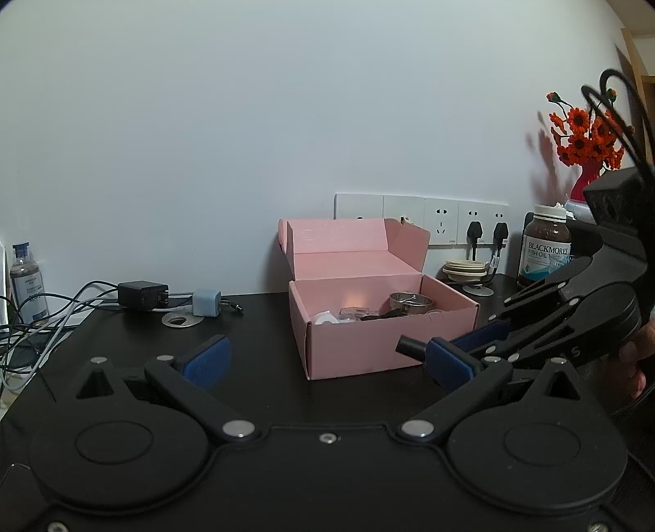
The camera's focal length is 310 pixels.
**What distance is the spot at pixel x=344, y=25 from the camera at?
(A) 24.9 inches (B) 51.8 inches (C) 17.3 inches (D) 35.9 inches**
(C)

**Can you estimate how far the spot at pixel x=297, y=250 is from the spot at pixel x=411, y=215?
(A) 9.0 inches (B) 1.3 inches (C) 4.7 inches (D) 2.5 inches**
(A)

**the depth at the spot at pixel x=171, y=66?
(A) 15.0 inches (B) 7.0 inches (C) 3.3 inches**
(A)

**farther from camera: the spot at pixel x=411, y=215 than the spot at pixel x=570, y=294?
(A) No (B) Yes**
(B)

**Depth estimate for the spot at pixel x=547, y=58, please.
(A) 22.6 inches (B) 14.0 inches (C) 36.4 inches (D) 58.8 inches**
(A)

**Which one is more distant from the lens: the spot at pixel x=544, y=356 or the spot at pixel x=297, y=250?
(A) the spot at pixel x=544, y=356 (B) the spot at pixel x=297, y=250**
(B)

